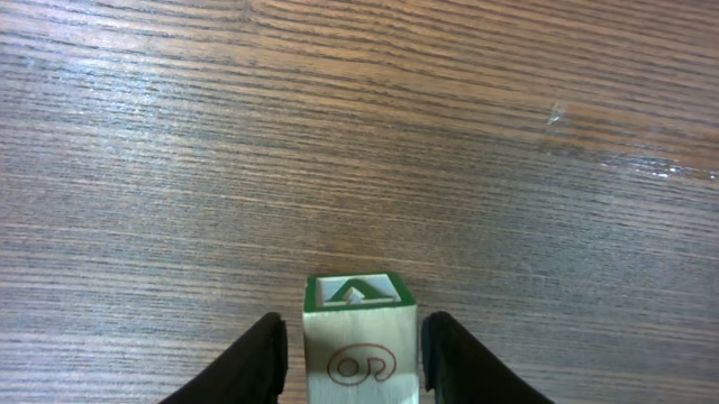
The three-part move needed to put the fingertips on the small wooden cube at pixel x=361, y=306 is 0.1cm right, 0.6cm up and 0.3cm forward.
